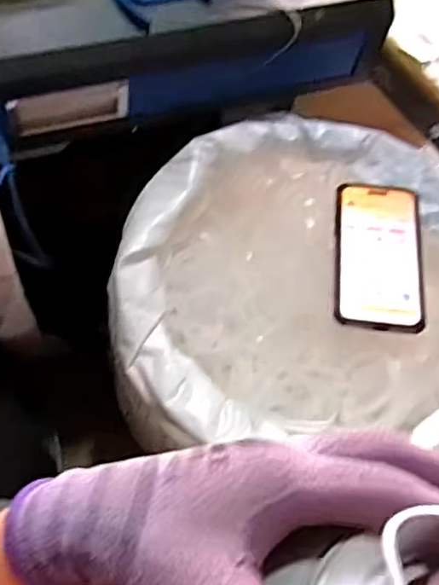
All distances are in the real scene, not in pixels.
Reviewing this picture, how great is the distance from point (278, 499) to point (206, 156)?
1.475 feet

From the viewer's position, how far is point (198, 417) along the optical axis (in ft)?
1.84

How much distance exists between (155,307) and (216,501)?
377mm

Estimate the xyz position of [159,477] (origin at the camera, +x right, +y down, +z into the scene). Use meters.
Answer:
(-0.023, 0.069, 0.238)

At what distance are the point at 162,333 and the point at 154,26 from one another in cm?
27.1

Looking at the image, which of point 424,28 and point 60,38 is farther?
point 424,28

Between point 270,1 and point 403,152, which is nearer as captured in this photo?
point 270,1

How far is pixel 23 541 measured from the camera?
24.1 centimetres

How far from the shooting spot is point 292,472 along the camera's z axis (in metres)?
0.23

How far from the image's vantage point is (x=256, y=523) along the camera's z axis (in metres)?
0.22

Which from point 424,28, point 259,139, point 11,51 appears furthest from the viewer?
point 424,28

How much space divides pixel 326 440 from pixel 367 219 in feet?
1.38

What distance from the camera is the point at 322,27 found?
0.61 meters

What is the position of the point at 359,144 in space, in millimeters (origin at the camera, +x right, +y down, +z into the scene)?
(143, -153, 665)

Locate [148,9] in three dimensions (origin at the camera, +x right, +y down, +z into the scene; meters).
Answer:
(-0.061, -0.242, 0.539)

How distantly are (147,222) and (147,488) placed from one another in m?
0.39

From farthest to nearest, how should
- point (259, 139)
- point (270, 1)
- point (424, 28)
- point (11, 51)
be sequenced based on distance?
point (424, 28) > point (259, 139) > point (270, 1) > point (11, 51)

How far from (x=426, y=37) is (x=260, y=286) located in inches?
13.06

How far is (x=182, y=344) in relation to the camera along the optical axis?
1.983 feet

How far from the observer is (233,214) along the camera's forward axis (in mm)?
682

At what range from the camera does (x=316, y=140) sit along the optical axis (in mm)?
654

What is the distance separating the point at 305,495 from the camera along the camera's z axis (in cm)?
22.9

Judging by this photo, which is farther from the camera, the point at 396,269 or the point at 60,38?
the point at 396,269
